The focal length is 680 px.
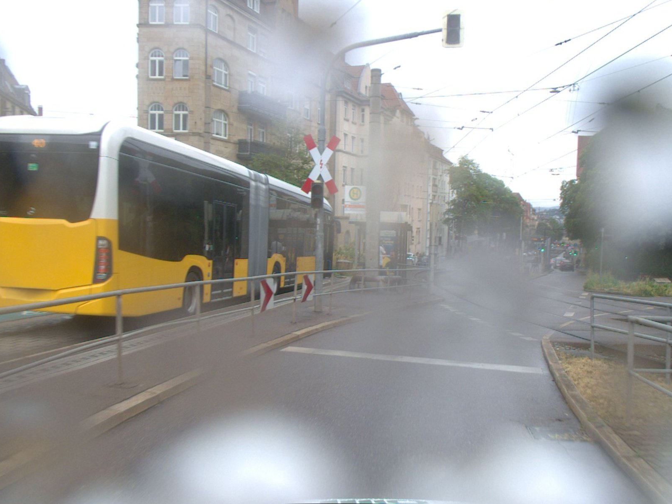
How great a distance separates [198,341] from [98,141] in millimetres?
3249

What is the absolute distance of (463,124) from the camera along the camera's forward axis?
22557 millimetres

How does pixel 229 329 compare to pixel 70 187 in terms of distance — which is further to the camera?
pixel 229 329

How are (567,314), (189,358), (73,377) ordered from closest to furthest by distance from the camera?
(73,377)
(189,358)
(567,314)

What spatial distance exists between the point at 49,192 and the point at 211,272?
446 cm

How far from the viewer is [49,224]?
10201 millimetres

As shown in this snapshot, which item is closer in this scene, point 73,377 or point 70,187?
point 73,377

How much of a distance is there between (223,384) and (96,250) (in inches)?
146

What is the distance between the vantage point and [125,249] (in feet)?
34.6

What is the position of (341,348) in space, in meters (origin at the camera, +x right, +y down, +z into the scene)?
(0.09, 1.49, 10.93)

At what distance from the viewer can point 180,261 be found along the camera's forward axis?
12.5 metres

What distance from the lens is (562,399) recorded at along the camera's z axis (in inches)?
301

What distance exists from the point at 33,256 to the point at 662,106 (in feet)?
158

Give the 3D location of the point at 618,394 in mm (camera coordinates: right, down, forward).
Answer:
(3077, 1479, 7402)

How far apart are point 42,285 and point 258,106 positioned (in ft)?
136

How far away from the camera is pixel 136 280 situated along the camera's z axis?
1091 cm

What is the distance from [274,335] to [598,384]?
525 centimetres

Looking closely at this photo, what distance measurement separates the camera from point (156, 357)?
8580mm

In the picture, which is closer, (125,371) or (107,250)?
(125,371)

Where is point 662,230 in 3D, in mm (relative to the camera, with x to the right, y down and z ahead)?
(22365, -1379, 46337)

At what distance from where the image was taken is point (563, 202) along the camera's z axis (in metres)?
74.6

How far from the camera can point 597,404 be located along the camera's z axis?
22.8ft

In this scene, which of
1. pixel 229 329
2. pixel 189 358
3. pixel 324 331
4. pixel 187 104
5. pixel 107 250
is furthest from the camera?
pixel 187 104
